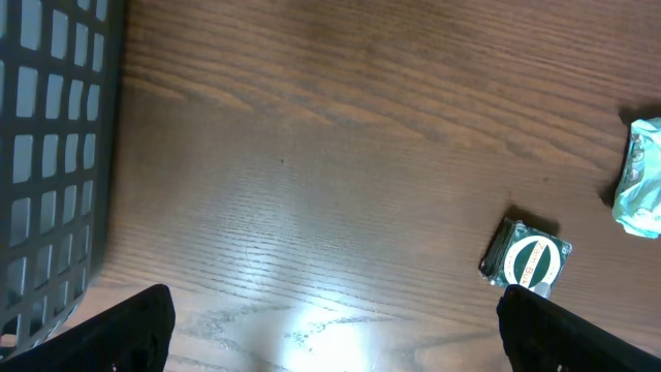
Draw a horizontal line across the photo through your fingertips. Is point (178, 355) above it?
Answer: no
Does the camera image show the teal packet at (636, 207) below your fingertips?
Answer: no
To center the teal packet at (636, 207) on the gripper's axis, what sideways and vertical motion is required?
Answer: right: 293 mm and down: 87 mm
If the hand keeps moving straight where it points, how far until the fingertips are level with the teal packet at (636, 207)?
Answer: ~210 mm
